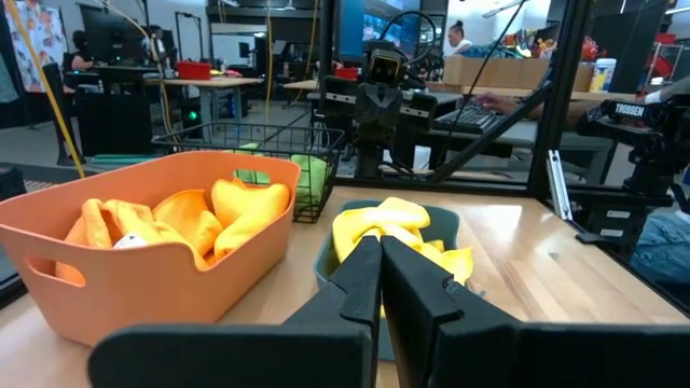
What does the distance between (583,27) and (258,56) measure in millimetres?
4783

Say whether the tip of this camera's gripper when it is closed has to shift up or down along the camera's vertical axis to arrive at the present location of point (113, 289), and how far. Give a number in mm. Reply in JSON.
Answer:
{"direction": "down", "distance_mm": 51}

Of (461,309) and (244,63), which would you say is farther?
(244,63)

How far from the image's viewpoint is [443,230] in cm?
45.5

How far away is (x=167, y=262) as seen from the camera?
27.2 cm

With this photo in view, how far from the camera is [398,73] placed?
579 millimetres

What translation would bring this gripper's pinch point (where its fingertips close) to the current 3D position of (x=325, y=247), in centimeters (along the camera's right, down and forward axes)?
(-3.4, 3.2, 25.3)

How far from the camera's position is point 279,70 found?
4.811 meters

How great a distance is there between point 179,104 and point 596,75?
4.489 metres

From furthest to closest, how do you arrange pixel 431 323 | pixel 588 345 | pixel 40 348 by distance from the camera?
pixel 40 348 → pixel 431 323 → pixel 588 345

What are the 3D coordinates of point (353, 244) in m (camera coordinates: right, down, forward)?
(0.005, 0.048, 0.366)

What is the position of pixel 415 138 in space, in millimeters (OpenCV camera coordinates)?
(244, -215, 1266)

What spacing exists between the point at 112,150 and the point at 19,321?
14.424 feet

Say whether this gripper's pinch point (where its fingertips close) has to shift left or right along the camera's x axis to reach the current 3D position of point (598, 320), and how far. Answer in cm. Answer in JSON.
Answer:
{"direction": "right", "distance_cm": 27.3}

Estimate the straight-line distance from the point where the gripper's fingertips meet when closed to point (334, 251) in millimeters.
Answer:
271

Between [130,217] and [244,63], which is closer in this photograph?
[130,217]

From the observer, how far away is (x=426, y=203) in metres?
0.721

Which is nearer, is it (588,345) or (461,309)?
(588,345)

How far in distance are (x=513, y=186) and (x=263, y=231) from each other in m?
0.631

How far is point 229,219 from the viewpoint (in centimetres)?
47.2

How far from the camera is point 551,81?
699mm

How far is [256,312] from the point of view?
1.249 ft

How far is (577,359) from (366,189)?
0.745 metres

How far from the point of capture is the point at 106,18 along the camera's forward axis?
12.369ft

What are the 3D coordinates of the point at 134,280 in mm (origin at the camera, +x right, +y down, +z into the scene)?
(-163, 63, 265)

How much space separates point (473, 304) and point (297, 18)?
5.238 metres

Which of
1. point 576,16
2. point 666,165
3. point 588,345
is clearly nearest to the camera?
point 588,345
